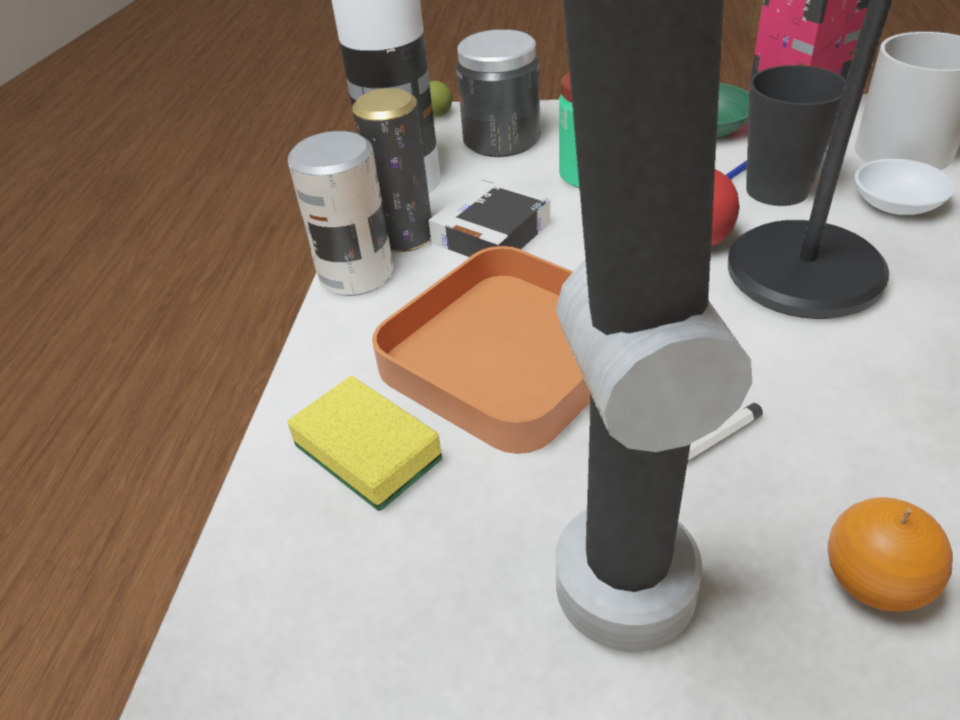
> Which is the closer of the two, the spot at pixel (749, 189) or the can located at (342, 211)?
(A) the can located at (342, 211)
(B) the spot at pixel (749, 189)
A
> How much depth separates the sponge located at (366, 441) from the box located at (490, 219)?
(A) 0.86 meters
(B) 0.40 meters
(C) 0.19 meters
C
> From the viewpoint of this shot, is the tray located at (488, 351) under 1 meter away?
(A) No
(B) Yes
B
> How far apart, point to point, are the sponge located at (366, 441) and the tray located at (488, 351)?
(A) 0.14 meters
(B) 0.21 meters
A
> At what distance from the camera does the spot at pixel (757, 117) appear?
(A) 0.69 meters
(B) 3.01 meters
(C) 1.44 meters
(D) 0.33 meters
A
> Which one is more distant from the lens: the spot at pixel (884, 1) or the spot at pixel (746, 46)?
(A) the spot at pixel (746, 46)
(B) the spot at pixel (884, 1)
A
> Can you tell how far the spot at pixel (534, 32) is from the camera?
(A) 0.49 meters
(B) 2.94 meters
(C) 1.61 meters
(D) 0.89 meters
B
